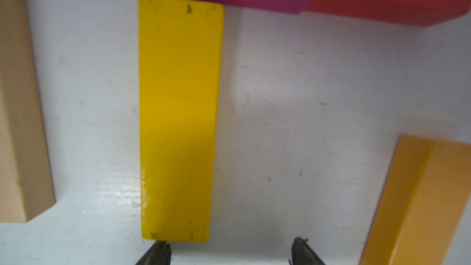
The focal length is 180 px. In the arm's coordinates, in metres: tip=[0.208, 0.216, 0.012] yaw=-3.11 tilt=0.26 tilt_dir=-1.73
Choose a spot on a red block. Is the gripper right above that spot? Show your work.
Red block: pixel (420, 2)
Spot straight below the gripper: (233, 240)
Offset right in the picture ≈ 0.065 m
Offset up in the picture ≈ 0.103 m
Picture right, in the arm's axes = (cos(yaw), sin(yaw)) = (cos(-3.11), sin(-3.11)) = (-1.000, -0.032)
Picture up, in the arm's axes = (-sin(yaw), cos(yaw)) = (0.032, -1.000)
Move = offset right * picture right + offset up * picture up = 0.065 * (-1.000, -0.032) + 0.103 * (0.032, -1.000) = (-0.062, -0.105) m
Target = tip + move = (0.208, 0.216) + (-0.062, -0.105) = (0.146, 0.111) m
Distance to move = sqrt((-0.062)^2 + (-0.105)^2) = 0.122 m
Lined up (within 0.02 m)? 0.122 >= 0.02, so no
